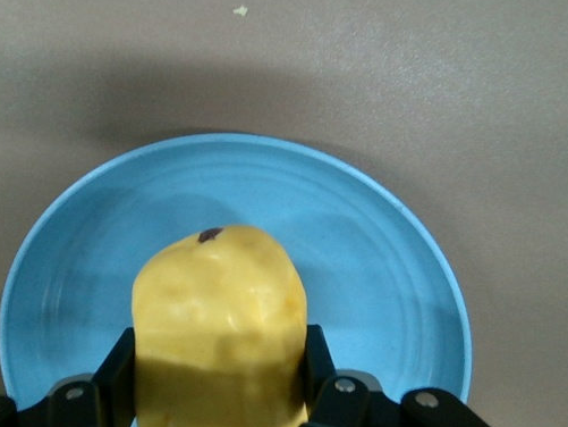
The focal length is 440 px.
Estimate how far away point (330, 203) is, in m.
0.176
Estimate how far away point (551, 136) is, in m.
0.176
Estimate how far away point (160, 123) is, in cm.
18.5
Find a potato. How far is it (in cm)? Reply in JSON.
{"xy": [218, 337], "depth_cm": 12.4}
